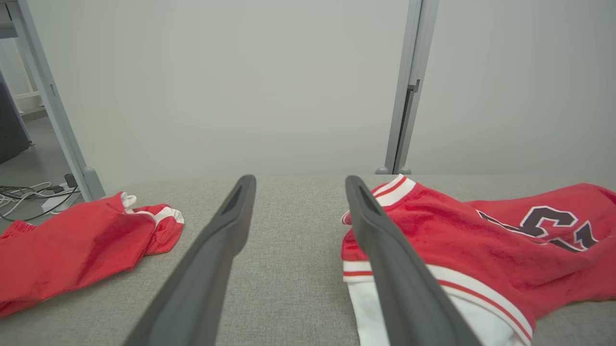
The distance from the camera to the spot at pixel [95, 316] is 19.7 centimetres.
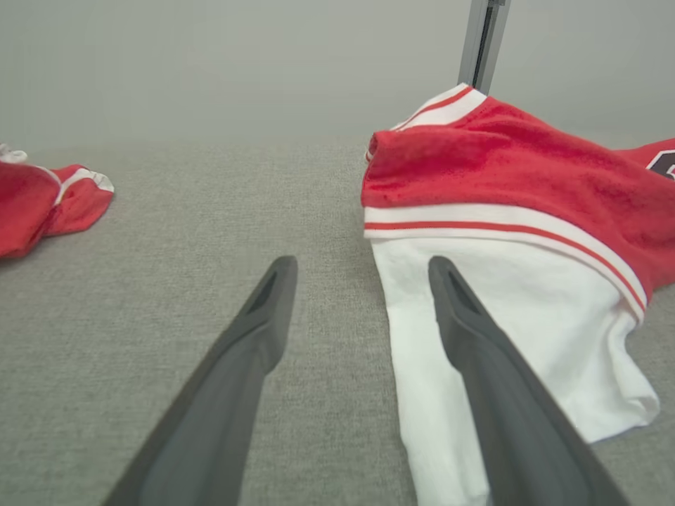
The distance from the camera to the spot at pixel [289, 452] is 13.5 centimetres.
